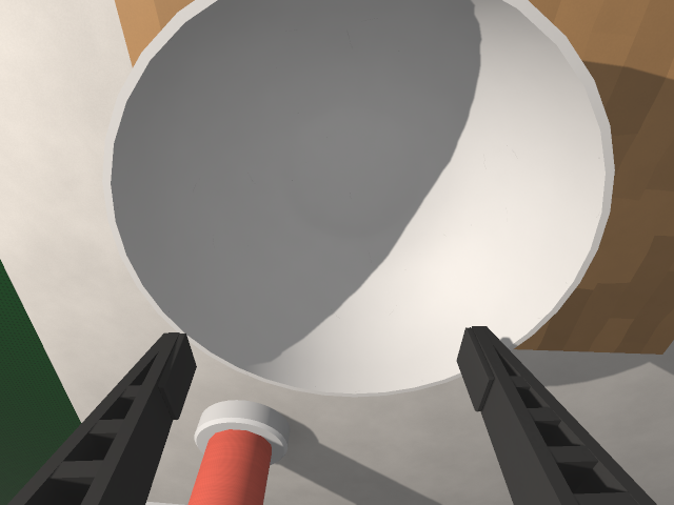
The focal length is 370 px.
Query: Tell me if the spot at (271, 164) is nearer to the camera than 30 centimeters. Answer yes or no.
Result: yes
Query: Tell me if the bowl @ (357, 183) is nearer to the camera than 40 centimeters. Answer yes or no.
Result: yes
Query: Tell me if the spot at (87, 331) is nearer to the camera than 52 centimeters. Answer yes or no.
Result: yes
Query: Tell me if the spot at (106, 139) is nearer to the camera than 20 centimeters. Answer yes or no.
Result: yes
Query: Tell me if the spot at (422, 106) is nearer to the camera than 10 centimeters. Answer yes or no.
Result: no
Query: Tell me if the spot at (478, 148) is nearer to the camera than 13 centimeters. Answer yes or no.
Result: no
